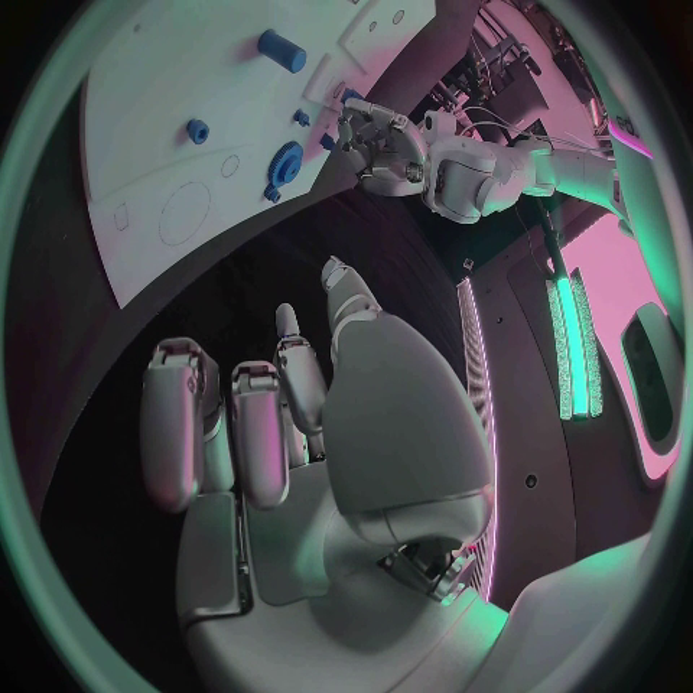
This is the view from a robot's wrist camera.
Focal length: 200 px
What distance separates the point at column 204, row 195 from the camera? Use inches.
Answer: 5.9 in
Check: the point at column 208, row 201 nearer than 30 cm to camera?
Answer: yes
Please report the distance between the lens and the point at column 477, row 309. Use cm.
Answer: 193.1 cm
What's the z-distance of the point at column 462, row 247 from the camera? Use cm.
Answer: 215.3 cm
